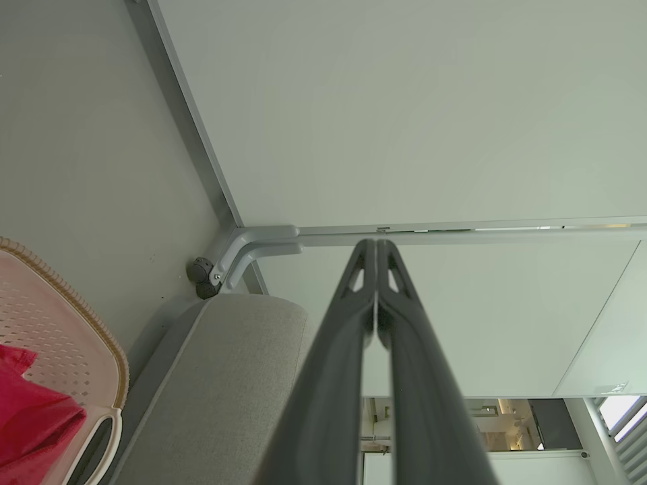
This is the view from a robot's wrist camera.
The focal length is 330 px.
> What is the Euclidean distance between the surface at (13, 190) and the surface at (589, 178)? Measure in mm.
1100 millimetres.
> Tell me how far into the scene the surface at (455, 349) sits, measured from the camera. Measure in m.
1.221 metres.
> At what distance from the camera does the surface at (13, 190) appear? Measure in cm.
48.8 centimetres.
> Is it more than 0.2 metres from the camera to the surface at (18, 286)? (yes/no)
Yes.
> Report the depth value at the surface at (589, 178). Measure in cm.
71.5 centimetres.
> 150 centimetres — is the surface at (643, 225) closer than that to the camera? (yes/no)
Yes.
